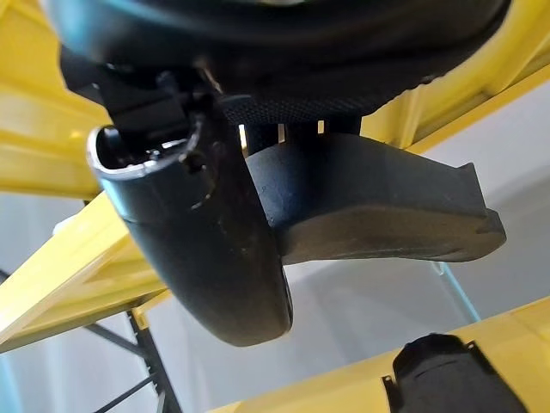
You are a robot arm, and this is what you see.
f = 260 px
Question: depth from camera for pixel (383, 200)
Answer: 9.0 centimetres

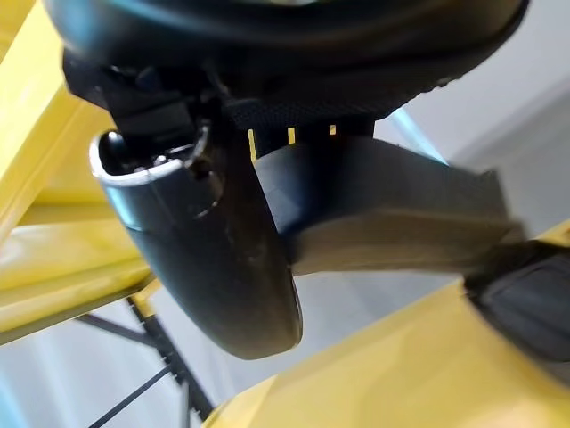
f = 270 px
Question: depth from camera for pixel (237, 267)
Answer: 6.6 centimetres

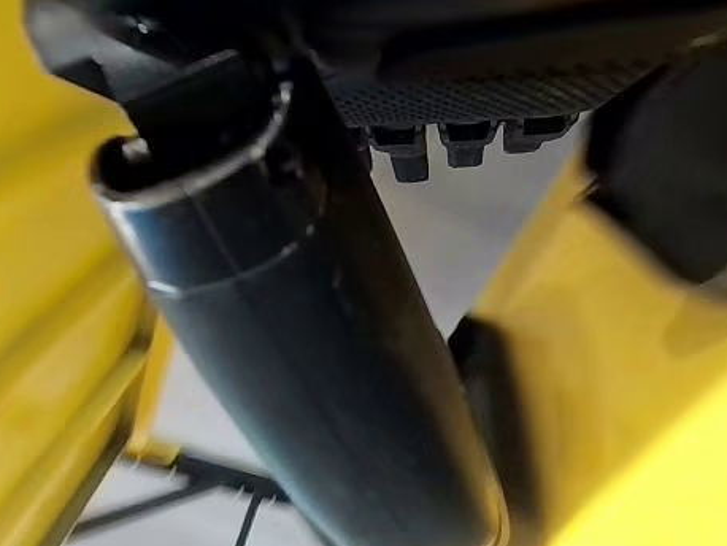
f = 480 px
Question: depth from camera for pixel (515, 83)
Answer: 7.0 centimetres

